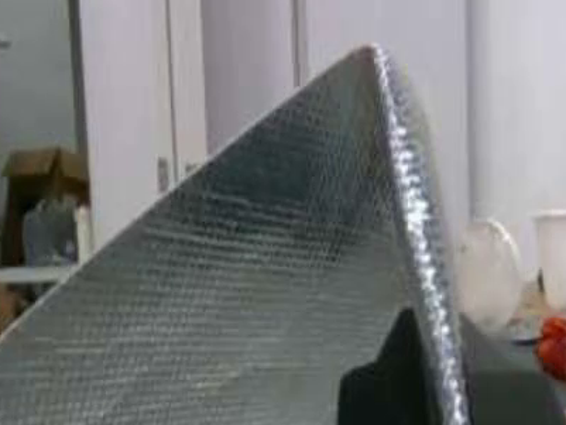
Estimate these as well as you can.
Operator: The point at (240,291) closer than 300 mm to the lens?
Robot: yes
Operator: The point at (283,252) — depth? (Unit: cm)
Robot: I'd estimate 17.9 cm.
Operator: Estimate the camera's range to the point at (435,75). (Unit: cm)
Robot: I'd estimate 154.3 cm.
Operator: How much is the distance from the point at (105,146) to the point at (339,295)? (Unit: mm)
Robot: Around 1317 mm.
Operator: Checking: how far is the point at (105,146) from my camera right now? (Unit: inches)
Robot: Roughly 56.8 in from the viewpoint.
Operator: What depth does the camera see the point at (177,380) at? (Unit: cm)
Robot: Estimated at 18.0 cm.
